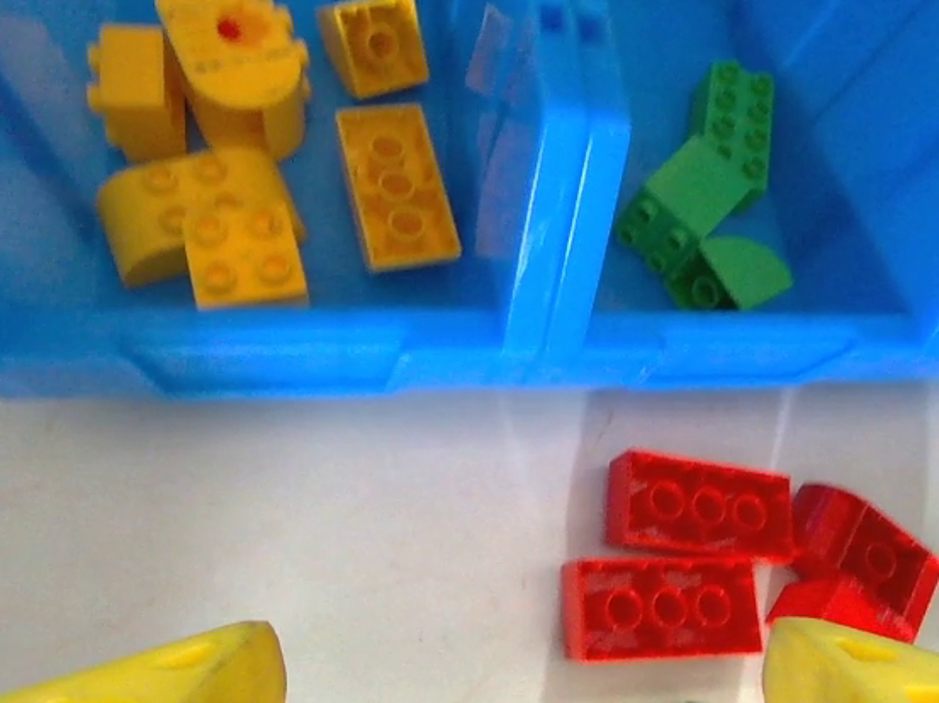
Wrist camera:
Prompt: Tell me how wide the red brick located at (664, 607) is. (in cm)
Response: Roughly 3.1 centimetres.

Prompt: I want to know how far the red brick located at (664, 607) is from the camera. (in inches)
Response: Close to 8.6 inches.

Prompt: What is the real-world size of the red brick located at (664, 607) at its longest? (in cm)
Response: It comes to about 6.7 centimetres.

